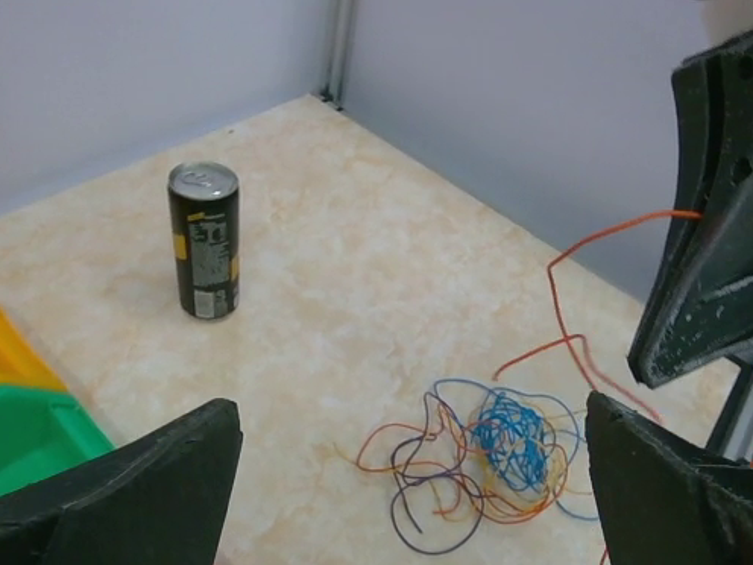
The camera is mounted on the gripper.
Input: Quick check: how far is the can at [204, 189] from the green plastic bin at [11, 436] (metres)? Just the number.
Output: 0.235
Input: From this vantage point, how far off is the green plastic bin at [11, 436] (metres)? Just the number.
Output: 0.430
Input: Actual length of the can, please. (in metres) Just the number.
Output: 0.146
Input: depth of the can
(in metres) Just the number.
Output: 0.478
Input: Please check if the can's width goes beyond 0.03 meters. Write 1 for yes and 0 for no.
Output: 1
